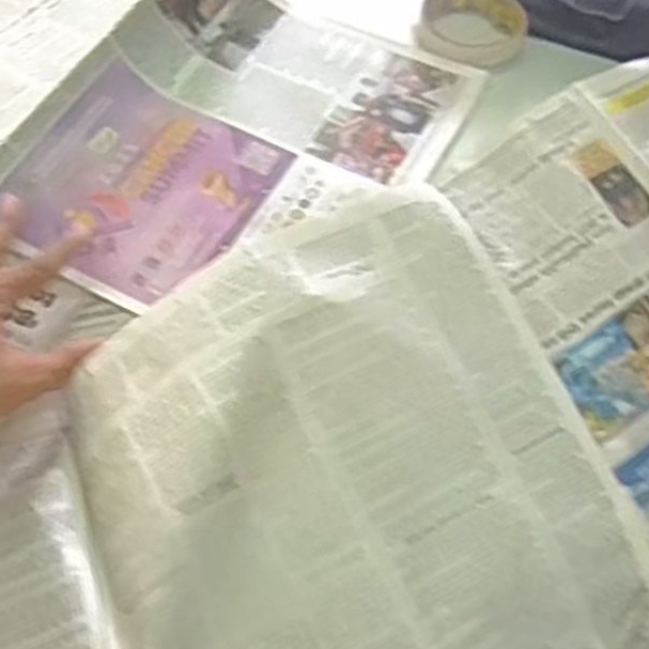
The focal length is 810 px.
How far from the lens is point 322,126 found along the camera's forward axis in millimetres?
620

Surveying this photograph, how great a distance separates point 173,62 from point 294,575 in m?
0.409

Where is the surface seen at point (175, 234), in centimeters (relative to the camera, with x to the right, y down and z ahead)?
(-10.3, -6.2, 56.8)

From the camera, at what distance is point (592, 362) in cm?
53.2

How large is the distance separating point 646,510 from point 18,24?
24.22 inches

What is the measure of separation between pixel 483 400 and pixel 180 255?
0.227 m

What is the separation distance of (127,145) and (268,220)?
12.4 centimetres

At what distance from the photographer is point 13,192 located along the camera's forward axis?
0.568 meters

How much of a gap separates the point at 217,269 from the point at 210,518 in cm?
14.5

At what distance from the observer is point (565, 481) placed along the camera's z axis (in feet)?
1.620

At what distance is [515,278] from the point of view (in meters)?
0.558

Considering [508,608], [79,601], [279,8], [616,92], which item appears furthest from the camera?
[279,8]

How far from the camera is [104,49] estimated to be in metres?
0.608

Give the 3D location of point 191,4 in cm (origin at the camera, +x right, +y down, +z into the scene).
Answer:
(-10.5, -25.2, 65.1)

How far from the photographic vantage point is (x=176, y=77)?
637 mm

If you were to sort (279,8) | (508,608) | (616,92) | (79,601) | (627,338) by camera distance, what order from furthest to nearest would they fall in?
(279,8) → (616,92) → (627,338) → (508,608) → (79,601)

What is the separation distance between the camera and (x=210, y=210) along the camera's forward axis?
0.577 m

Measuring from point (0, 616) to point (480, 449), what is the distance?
0.936 feet

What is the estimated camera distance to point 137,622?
405 mm

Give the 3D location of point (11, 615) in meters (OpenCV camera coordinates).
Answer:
(-0.165, 0.154, 0.428)

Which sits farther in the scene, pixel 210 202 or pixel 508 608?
pixel 210 202
